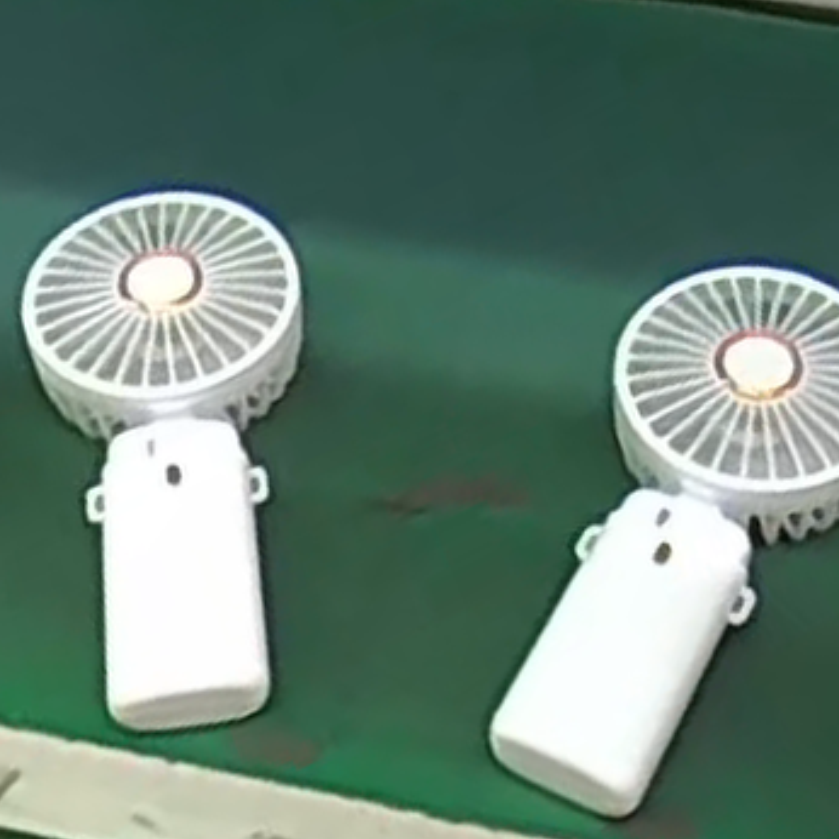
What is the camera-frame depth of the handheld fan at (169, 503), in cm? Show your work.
Edge pixels: (159, 189), (159, 732)
Physical size across the line of sight ≈ 16.8 cm
Size in pixels = 732 - 189 = 543 px
Focal length ≈ 1750 px
Depth = focal length × physical size / size in pixels = 1750 × 16.8 / 543 = 54.1 cm
